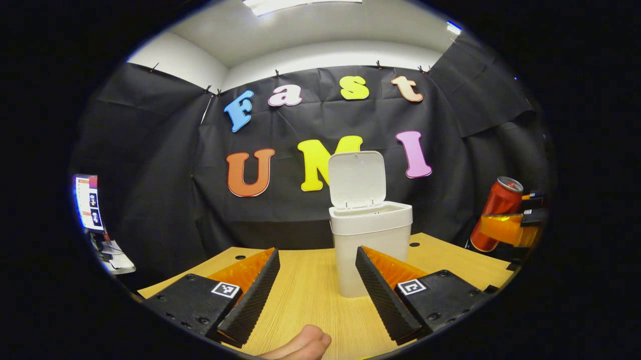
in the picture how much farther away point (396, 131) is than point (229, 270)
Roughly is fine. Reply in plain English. Seen from the camera, point (396, 131) lies further off than point (229, 270) by about 683 millimeters.
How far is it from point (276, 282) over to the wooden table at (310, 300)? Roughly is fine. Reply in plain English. Measured point to point, point (276, 282) and the wooden table at (310, 300) are 150 millimeters apart.
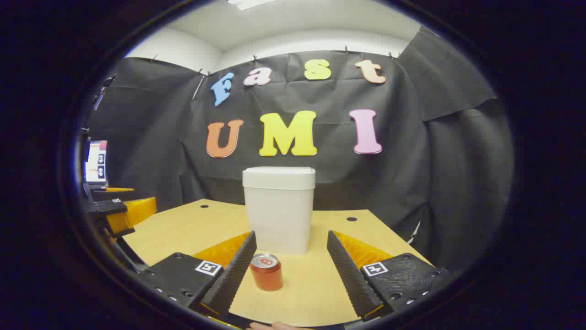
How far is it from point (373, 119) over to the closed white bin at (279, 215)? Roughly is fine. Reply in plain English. Measured point to point, point (373, 119) and the closed white bin at (279, 215) are 751 millimeters apart.
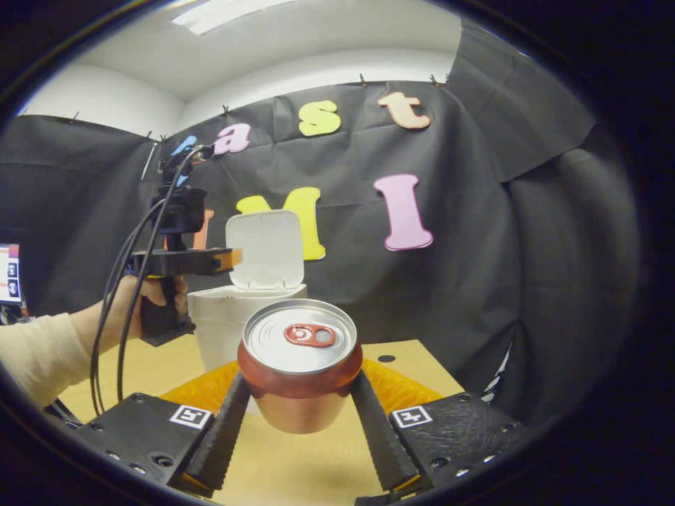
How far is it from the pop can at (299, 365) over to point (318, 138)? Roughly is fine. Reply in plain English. Measured point to point, the pop can at (299, 365) and point (318, 138) are 962 millimeters apart.
